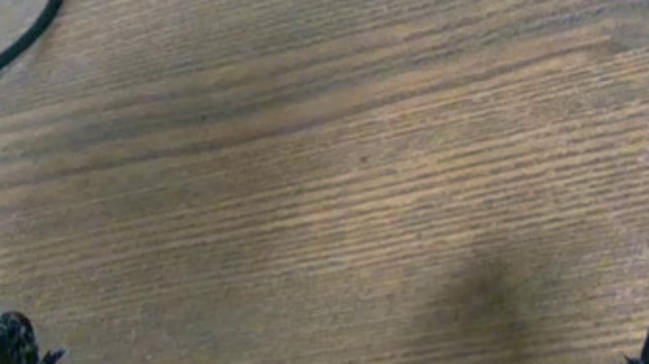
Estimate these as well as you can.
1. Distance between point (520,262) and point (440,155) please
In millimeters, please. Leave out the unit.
33
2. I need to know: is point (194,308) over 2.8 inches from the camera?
yes
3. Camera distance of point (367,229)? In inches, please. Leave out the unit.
6.3
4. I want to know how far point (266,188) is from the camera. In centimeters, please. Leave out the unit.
17.2
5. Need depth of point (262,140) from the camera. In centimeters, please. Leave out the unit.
17.8
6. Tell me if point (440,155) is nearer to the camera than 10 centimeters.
no
